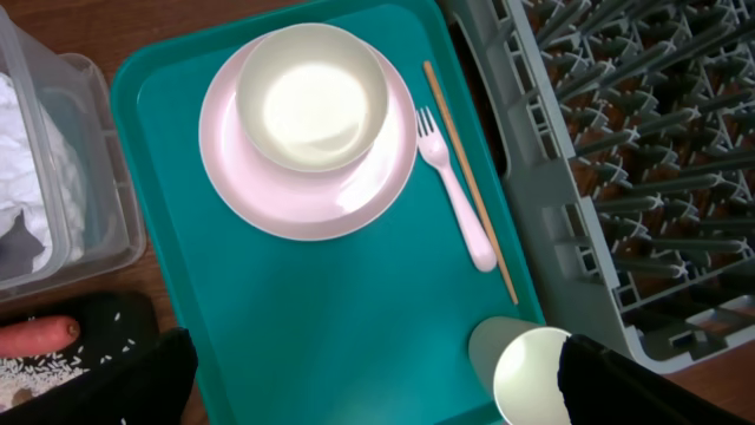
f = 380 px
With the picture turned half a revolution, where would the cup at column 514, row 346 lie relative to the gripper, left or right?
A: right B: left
B: left
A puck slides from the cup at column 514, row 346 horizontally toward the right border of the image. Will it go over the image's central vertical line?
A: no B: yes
A: no
